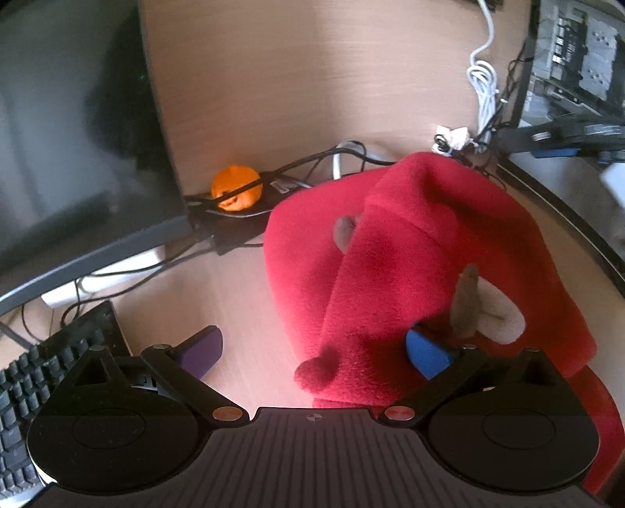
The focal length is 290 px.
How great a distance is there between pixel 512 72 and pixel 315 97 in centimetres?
39.1

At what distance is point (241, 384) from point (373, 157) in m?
0.337

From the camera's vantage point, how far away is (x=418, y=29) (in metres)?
0.281

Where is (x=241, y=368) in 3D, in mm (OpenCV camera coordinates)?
(-59, 86, 231)

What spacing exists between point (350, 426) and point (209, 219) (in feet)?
0.930

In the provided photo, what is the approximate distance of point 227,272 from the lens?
299 mm

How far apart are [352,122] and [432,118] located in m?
0.147

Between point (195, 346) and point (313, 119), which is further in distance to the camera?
point (313, 119)

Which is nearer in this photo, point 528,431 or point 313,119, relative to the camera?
point 528,431

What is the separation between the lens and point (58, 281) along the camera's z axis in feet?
0.562

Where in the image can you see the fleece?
(410, 254)

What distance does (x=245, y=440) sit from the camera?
0.053m

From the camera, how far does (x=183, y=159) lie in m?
0.285

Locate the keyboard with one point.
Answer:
(24,391)

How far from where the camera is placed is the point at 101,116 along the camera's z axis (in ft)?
0.440

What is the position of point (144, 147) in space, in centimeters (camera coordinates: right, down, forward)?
(-10.9, -7.5, 15.9)

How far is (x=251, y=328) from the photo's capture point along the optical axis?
257mm

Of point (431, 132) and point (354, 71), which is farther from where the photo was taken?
point (431, 132)

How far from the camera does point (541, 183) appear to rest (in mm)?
367
